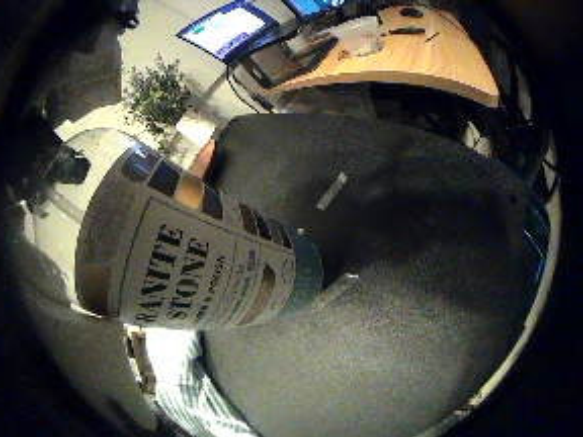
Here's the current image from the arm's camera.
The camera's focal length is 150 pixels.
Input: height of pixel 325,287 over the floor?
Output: 0.0 cm
